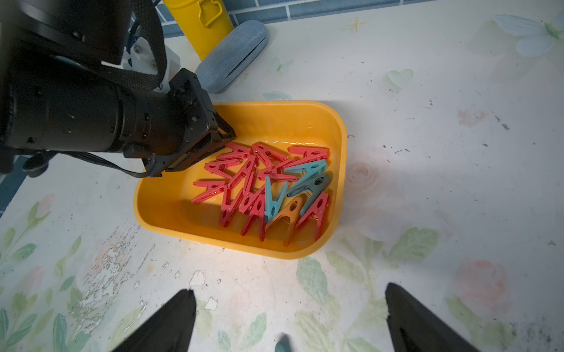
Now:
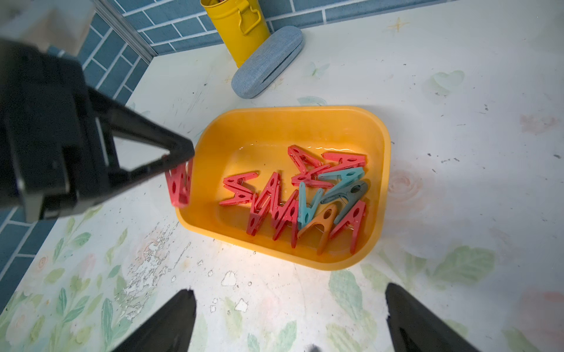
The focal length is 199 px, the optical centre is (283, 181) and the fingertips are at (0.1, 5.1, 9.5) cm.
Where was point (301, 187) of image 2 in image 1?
[267, 181]
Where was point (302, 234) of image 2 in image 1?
[269, 227]
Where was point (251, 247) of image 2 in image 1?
[219, 244]
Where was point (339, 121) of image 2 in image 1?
[302, 116]
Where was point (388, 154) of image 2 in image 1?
[345, 146]
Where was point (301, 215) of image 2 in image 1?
[268, 209]
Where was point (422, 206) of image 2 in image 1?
[378, 194]
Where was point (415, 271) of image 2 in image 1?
[373, 254]
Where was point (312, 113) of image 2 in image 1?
[277, 107]
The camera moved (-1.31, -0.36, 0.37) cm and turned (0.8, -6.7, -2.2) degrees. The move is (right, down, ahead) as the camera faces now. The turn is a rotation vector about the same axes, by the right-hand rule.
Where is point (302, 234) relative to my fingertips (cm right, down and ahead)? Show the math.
Same point in image 1: (269, 227)
Lens distortion: small, but non-square pixels can throw off triangulation
Depth by eye ≈ 24.3 cm
Right of the camera ≈ 2.2 cm
Down from the camera ≈ 6.0 cm
Offset = (right, down, depth) − fingertips = (2.2, 6.0, 24.3) − (0.1, 5.1, 9.5) = (2.1, 0.9, 14.8) cm
Between the fingers? no
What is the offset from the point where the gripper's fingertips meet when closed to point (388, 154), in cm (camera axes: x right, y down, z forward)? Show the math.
Same point in image 1: (345, 146)
Lens distortion: small
With the camera's turn undone = (345, 146) rotated by (-0.8, 6.7, 2.2) degrees = (373, 150)
Shift in x = 373 − 388 = -15 px
Pixels from centre = 373 − 283 = 90 px
Depth = (focal length × move right − pixels from centre × move ahead) ÷ shift = (199 × (-1.31) − 90 × 0.37) ÷ (-15) = (-260.69 − 33.3) ÷ (-15) = -293.99 ÷ (-15) = 19.6 cm
Right of the camera ≈ 10.3 cm
Down from the camera ≈ -2.5 cm
Offset = (right, down, depth) − fingertips = (10.3, -2.5, 19.6) − (0.1, 5.1, 9.5) = (10.2, -7.6, 10.1) cm
Between the fingers? no
